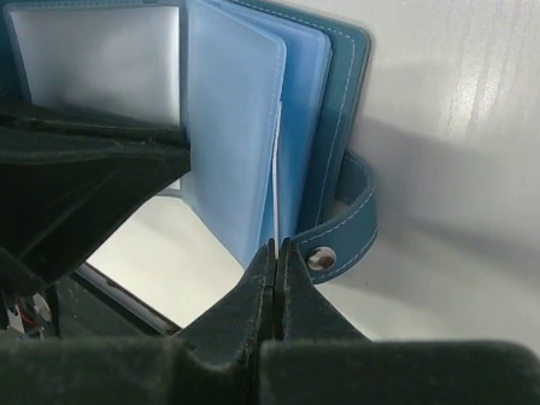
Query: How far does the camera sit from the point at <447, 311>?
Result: Around 16.4 cm.
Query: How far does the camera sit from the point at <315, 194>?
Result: Around 17.9 cm.
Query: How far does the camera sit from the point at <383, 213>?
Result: Around 16.8 cm.
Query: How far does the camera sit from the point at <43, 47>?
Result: Around 18.1 cm.
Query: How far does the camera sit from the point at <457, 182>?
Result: Around 14.5 cm.
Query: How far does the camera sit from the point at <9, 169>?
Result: Around 16.7 cm.
